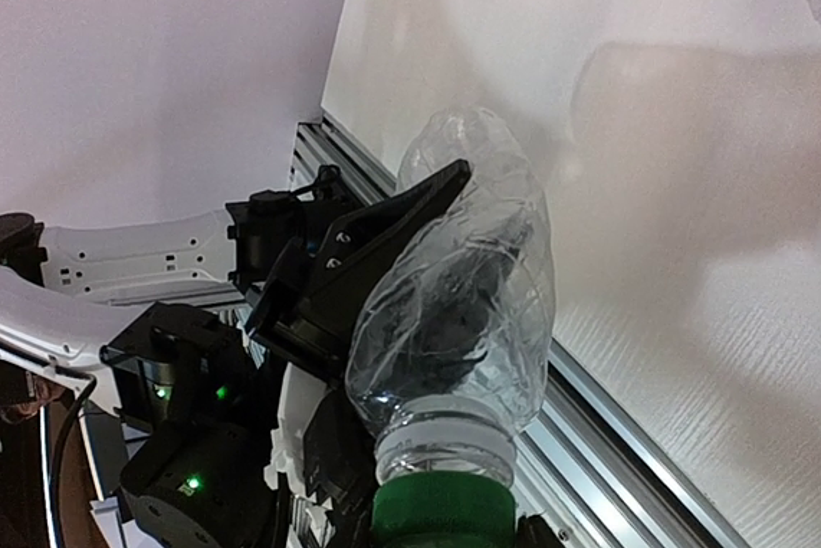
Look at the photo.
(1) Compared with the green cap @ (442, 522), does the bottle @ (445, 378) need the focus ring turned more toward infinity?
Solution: Yes.
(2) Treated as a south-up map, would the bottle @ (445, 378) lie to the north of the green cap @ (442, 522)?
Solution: No.
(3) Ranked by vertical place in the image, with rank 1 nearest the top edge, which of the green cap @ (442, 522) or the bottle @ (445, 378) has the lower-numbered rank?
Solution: The bottle.
